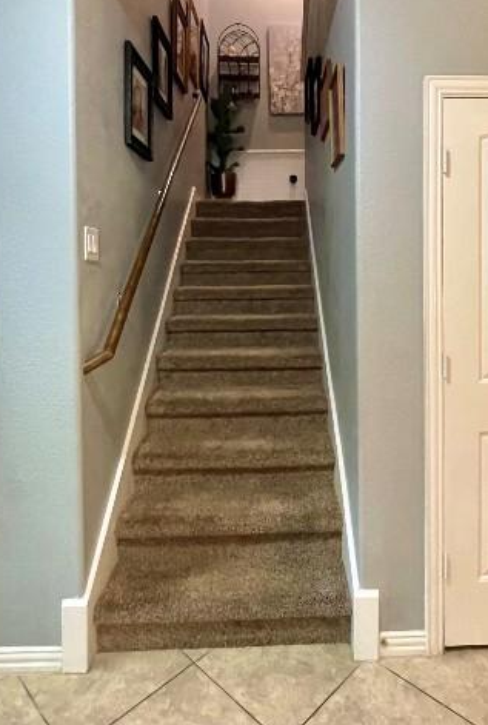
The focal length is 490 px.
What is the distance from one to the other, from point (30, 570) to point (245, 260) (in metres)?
2.22

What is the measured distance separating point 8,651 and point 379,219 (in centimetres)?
190

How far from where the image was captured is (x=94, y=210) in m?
1.79

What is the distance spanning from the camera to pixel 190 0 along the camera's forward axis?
11.7ft

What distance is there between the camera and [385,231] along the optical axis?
61.6 inches

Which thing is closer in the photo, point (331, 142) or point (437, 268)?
point (437, 268)

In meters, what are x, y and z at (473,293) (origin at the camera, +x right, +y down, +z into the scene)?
(0.78, -0.24, 1.58)

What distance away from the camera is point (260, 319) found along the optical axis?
9.53 ft

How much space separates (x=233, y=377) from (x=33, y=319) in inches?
47.2

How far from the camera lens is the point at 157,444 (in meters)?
2.41

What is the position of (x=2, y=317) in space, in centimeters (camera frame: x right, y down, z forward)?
(-80, -16, 168)

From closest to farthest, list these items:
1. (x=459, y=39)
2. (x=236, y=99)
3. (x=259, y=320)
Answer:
(x=459, y=39) → (x=259, y=320) → (x=236, y=99)

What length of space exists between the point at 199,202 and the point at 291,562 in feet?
9.84

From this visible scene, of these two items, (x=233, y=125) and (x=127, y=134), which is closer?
(x=127, y=134)

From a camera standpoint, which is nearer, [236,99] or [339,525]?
[339,525]

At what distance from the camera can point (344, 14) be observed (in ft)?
5.43

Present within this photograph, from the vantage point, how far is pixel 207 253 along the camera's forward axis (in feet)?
11.6

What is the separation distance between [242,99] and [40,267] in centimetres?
411

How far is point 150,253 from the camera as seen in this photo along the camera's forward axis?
265 cm

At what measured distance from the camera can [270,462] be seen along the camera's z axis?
2254mm

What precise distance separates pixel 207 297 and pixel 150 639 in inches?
73.0

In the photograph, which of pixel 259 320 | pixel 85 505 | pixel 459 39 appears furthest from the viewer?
pixel 259 320

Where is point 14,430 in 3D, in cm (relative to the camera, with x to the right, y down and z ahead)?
(-76, 21, 174)
